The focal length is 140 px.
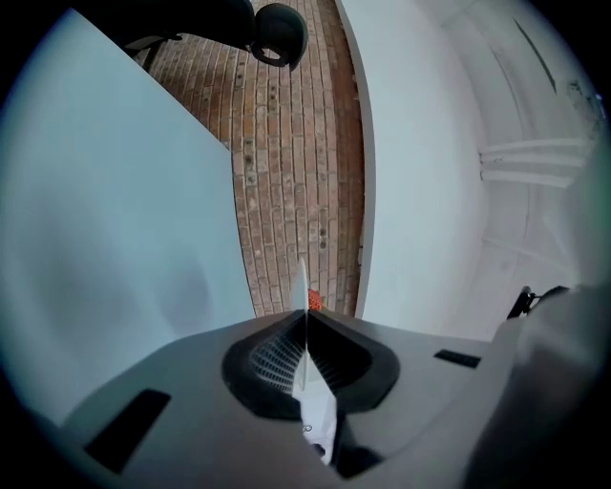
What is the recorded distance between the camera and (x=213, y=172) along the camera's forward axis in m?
0.414

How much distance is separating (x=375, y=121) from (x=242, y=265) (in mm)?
971

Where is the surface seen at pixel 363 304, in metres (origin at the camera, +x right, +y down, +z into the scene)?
(0.354, 0.382, 0.803)

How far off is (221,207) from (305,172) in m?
0.422

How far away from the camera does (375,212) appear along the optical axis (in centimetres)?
64.0

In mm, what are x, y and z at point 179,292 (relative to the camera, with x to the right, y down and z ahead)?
(-258, 106, 233)

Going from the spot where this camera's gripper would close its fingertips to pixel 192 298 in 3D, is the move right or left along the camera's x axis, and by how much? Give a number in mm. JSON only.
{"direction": "left", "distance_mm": 270}

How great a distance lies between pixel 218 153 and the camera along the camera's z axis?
439mm

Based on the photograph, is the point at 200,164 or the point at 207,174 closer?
the point at 200,164

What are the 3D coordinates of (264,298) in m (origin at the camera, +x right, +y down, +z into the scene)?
(-0.239, 0.337, 0.805)

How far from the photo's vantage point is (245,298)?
2.264 feet

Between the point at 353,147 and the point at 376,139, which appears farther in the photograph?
the point at 353,147

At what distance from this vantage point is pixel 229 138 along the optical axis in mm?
552

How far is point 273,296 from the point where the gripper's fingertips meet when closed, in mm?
778

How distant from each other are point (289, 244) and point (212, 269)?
0.414 m

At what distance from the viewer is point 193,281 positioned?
287 millimetres

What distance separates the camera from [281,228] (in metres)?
0.717

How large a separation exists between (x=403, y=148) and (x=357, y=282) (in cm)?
82.4

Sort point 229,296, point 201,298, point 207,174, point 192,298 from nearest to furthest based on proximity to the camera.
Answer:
point 192,298 → point 201,298 → point 207,174 → point 229,296

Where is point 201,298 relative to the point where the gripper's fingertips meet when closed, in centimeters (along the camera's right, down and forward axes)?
(-27.4, 9.3, 20.1)

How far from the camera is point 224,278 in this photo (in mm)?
475

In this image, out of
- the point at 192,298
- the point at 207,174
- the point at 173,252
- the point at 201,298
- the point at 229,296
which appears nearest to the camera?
the point at 173,252

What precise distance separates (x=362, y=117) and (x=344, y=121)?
0.098 metres

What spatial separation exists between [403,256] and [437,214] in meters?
0.375

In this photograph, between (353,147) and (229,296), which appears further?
(353,147)

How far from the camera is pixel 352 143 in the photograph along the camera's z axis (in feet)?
2.166

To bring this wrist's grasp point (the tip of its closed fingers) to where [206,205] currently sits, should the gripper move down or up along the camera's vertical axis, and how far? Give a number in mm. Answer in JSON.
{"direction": "up", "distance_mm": 162}
